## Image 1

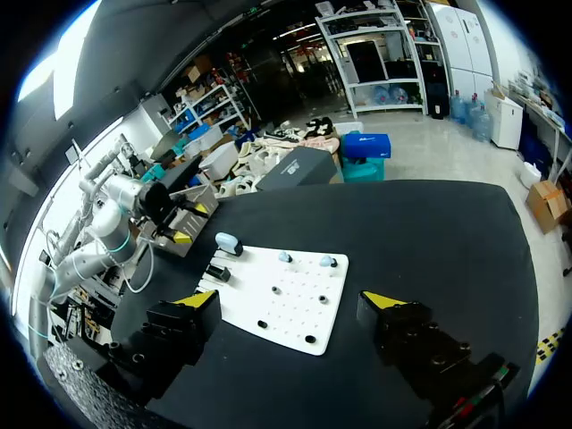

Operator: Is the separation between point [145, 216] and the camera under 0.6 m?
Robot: yes
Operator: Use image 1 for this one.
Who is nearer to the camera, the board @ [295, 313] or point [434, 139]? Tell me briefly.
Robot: The board @ [295, 313], I think.
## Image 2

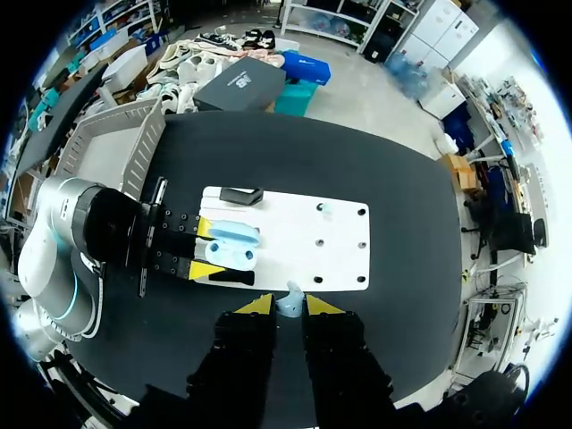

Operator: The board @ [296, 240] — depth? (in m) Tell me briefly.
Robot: Close to 0.301 m.
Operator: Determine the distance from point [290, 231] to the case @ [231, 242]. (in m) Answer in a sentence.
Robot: They're about 0.145 m apart.
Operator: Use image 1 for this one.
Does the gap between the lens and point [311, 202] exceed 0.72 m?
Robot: no
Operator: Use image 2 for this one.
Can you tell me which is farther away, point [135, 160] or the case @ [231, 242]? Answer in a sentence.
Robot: Point [135, 160] is the more distant one.
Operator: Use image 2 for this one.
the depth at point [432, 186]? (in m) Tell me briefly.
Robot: Approximately 0.400 m.
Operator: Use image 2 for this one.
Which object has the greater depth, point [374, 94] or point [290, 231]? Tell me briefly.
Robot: Probably point [374, 94].
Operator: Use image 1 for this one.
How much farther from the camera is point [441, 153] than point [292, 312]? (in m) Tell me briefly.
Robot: by 1.086 m
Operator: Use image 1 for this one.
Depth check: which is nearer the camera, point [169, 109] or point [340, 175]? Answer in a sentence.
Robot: Pretty sure it's point [340, 175].
